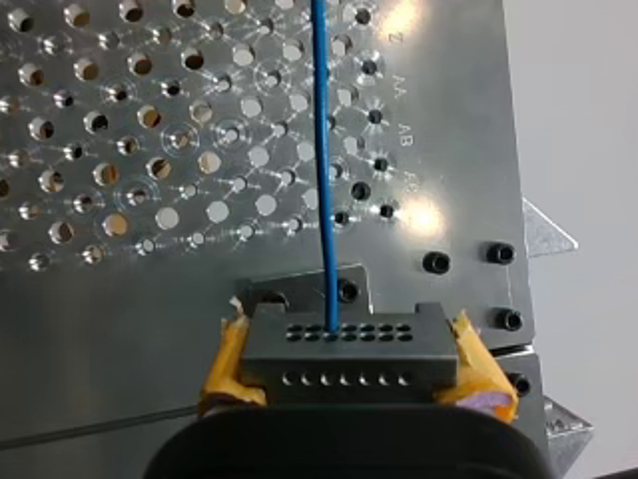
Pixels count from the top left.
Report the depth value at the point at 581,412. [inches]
12.5 in
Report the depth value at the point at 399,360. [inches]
4.4 in
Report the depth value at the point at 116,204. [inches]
9.5 in
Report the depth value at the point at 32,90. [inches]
9.2 in
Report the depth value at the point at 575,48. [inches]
11.1 in
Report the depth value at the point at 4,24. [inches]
9.1 in
